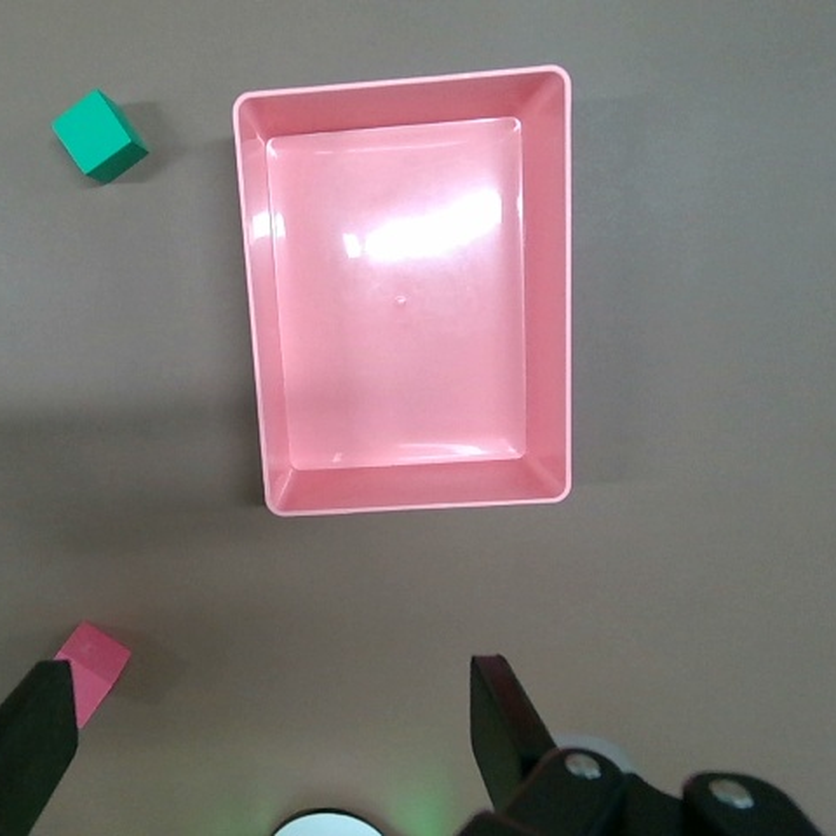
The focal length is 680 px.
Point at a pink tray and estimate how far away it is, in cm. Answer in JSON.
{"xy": [404, 204], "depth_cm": 58.1}
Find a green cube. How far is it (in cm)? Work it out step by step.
Pixel: (94, 129)
Endpoints: (73, 157), (126, 118)
Apparent size = √((126 − 73)² + (157 − 118)²) = 66 px
Actual size ≈ 5.3 cm
Distance from the camera = focal length × actual size ÷ apparent size = 680 × 5.3 ÷ 66 = 54.6 cm
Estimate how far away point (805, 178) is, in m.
0.557
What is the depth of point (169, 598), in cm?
67.7
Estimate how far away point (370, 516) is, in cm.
64.5
